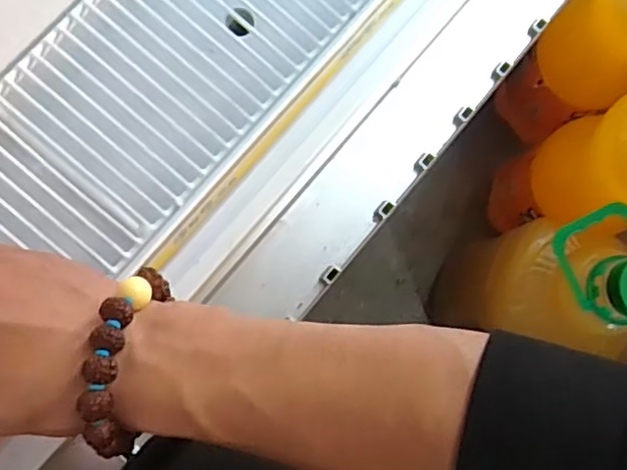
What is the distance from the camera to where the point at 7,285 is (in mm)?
290

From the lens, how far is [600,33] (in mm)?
519

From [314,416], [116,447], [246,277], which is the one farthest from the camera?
[246,277]

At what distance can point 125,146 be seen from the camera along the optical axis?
387mm

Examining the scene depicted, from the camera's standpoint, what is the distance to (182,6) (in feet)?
1.33

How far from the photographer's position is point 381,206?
480 mm

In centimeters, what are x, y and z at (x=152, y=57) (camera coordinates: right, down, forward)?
(-9.9, -10.9, 39.9)

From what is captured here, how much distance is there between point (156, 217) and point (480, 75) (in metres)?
0.29

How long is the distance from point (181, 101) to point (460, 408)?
0.842 ft

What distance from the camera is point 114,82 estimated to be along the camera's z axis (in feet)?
1.29

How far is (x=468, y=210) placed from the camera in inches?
28.63

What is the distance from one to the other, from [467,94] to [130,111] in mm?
261

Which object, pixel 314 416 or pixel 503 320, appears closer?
pixel 314 416

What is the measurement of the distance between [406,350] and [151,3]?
0.913 ft

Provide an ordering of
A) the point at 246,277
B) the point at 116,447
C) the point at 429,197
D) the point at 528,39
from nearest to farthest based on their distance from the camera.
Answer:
the point at 116,447 → the point at 246,277 → the point at 528,39 → the point at 429,197

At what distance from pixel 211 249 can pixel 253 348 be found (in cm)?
13.7

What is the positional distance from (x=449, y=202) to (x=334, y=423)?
1.670 ft

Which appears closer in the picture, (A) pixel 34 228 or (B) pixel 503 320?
(A) pixel 34 228

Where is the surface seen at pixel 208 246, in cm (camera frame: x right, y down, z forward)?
(-6.5, 0.7, 39.7)

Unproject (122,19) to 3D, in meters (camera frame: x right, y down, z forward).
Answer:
(-0.117, -0.132, 0.398)

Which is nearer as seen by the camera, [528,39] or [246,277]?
[246,277]

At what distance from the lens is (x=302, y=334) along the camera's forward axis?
27.0 cm

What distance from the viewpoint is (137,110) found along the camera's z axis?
0.39 m
